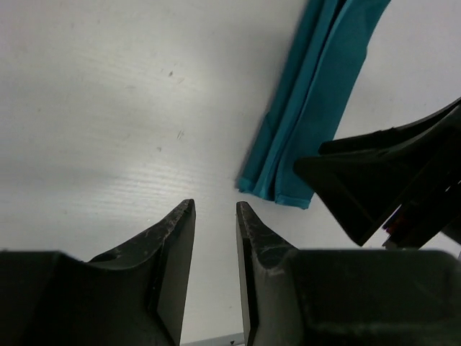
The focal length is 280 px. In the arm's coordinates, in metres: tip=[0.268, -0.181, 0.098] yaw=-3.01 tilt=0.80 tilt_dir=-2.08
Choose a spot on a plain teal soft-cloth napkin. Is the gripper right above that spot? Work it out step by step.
Plain teal soft-cloth napkin: pixel (327, 54)
Going straight down, the gripper lands at: (161, 171)
Offset right in the image ~ 0.147 m
Offset up in the image ~ 0.091 m
Image right, in the arm's axes = (cos(yaw), sin(yaw)) = (cos(-3.01), sin(-3.01)) = (-0.991, -0.131)
Image up, in the arm's axes = (-sin(yaw), cos(yaw)) = (0.131, -0.991)
Move = offset right * image right + offset up * image up = 0.147 * (-0.991, -0.131) + 0.091 * (0.131, -0.991) = (-0.134, -0.109) m
Goal = tip + move = (0.268, -0.181) + (-0.134, -0.109) = (0.134, -0.290) m
Distance to move = sqrt((-0.134)**2 + (-0.109)**2) = 0.173 m
Lined up (within 0.02 m)? 0.173 >= 0.02, so no
